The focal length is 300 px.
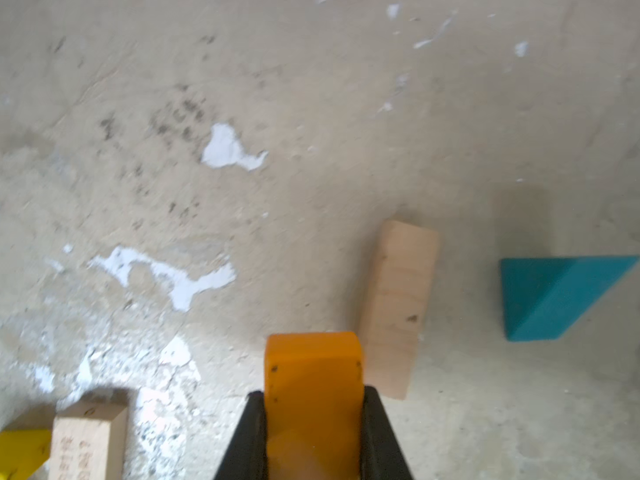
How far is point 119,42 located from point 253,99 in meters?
0.072

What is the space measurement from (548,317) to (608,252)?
0.058 metres

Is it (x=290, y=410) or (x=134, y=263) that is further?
(x=134, y=263)

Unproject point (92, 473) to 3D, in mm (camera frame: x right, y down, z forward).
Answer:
(-100, 96, 124)

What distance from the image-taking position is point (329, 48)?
155 mm

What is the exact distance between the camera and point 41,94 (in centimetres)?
13.9

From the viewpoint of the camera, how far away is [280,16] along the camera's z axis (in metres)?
0.152

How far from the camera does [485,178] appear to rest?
16.1 centimetres

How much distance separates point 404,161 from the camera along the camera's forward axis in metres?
0.157

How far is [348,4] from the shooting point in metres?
0.156

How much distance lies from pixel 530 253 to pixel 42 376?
0.829 feet

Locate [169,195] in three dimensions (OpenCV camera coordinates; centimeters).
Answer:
(-7.5, -2.1, 14.4)

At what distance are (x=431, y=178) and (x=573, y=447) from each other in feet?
0.496

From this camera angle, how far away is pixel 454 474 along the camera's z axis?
156 mm

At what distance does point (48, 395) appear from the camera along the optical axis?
136mm

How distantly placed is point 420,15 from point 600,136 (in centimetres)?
11.5

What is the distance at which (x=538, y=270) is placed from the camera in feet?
0.450

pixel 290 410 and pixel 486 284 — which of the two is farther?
pixel 486 284

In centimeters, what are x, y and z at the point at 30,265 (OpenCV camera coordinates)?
(-14.1, 1.1, 13.7)

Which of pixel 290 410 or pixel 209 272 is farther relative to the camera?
pixel 209 272

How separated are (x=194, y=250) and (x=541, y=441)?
0.201 m
